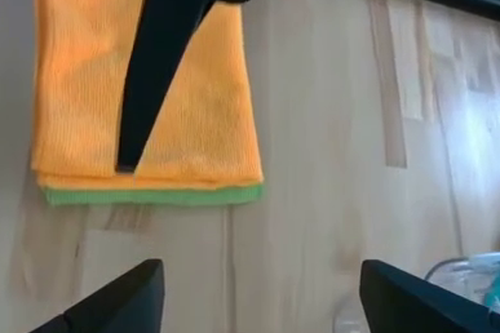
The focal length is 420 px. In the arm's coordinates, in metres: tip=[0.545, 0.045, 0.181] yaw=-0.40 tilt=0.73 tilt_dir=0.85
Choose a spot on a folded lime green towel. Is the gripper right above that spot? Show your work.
Folded lime green towel: at (146, 196)
Spot straight below the gripper: (176, 322)
Offset right in the picture ≈ -0.026 m
Offset up in the picture ≈ 0.081 m
Picture right, in the arm's axes = (cos(yaw), sin(yaw)) = (cos(-0.40), sin(-0.40)) = (0.921, -0.389)
Picture up, in the arm's axes = (-sin(yaw), cos(yaw)) = (0.389, 0.921)
Move = offset right · picture right + offset up · picture up = -0.026 · (0.921, -0.389) + 0.081 · (0.389, 0.921) = (0.008, 0.085) m
Goal = tip + move = (0.545, 0.045) + (0.008, 0.085) = (0.553, 0.130) m
Length of the move = √(0.008² + 0.085²) = 0.085 m
Lined up (within 0.02 m)? 0.085 ≥ 0.02, so no
